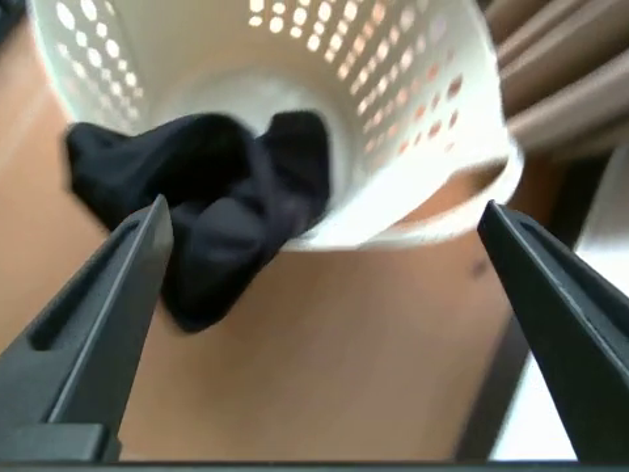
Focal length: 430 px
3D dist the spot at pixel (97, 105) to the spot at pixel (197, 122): 167 millimeters
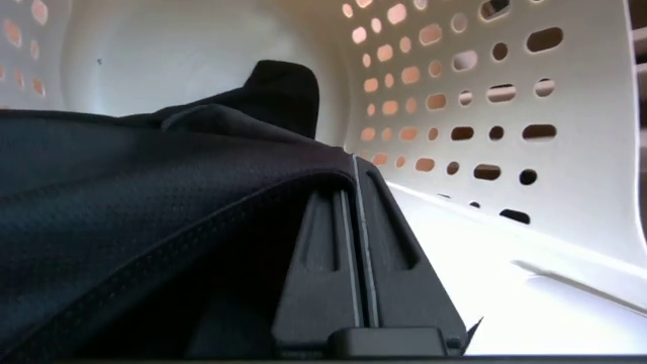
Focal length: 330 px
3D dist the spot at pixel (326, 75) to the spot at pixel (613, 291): 375 millimeters
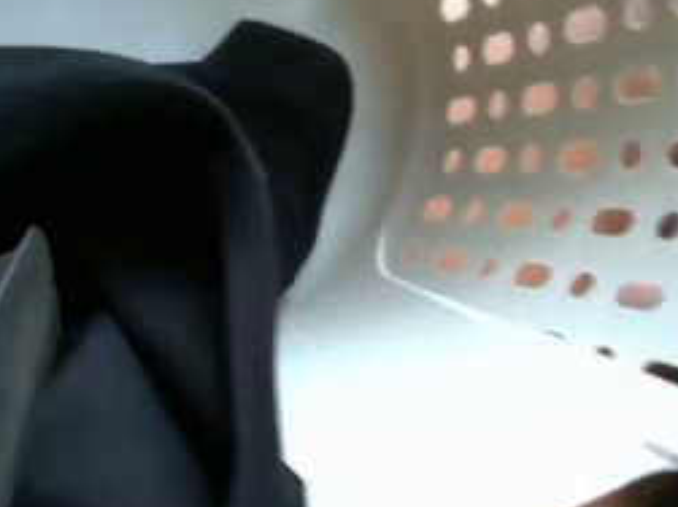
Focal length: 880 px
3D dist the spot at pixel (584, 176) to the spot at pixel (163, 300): 295 millimeters
